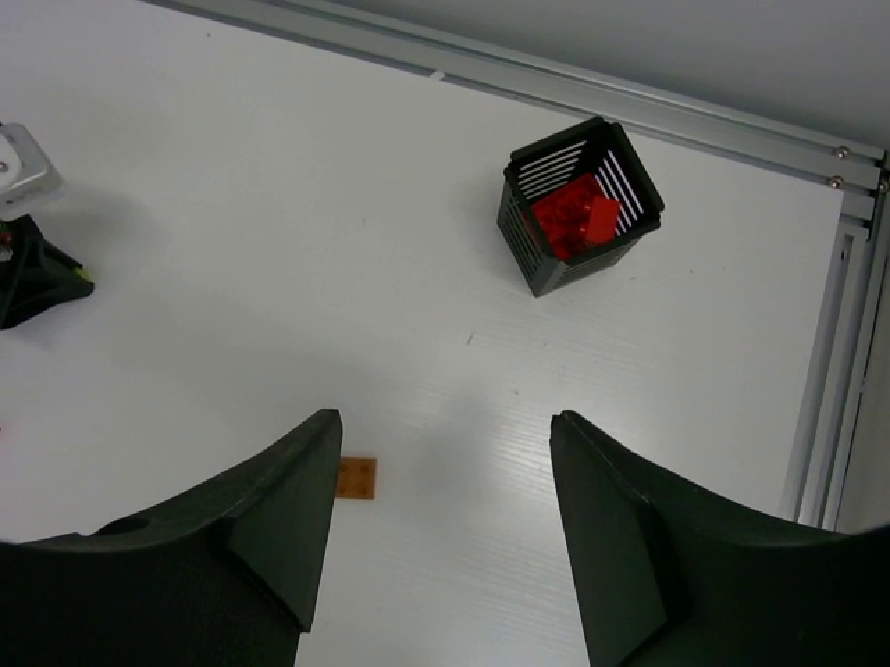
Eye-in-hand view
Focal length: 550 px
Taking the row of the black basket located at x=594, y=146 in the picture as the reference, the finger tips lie below it.
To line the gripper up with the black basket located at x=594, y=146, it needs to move 10.4 cm to the right.
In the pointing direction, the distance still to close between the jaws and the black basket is 27.5 cm.
